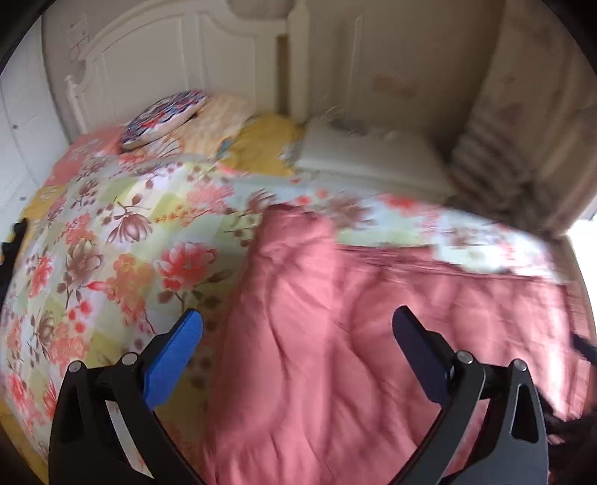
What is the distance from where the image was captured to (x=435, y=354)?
68 mm

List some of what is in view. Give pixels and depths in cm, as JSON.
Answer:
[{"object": "flowery sheet", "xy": [123, 254], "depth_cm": 23.4}, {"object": "pink quilt", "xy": [373, 335], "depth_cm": 17.1}]

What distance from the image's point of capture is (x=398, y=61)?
59.3 cm

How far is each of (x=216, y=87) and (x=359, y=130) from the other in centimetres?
61.5

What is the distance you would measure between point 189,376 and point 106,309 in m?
0.131

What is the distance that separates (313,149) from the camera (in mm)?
675

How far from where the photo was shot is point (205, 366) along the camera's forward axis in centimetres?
19.3

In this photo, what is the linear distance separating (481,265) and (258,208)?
1.119ft

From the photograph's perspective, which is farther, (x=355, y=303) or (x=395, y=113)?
(x=395, y=113)

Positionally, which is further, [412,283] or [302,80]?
[302,80]

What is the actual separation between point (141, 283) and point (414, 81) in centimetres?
102.5

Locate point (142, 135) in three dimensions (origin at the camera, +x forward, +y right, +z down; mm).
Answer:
(564, -503, -359)

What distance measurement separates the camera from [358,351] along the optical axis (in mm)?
169

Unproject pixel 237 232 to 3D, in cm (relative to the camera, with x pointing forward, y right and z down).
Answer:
(28.8, -7.6, -1.7)

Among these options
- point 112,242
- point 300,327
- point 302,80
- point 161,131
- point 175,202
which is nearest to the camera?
point 300,327

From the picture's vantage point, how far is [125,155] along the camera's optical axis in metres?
0.354

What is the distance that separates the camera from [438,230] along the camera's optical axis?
29.8 cm

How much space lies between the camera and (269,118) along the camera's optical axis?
31.58 inches
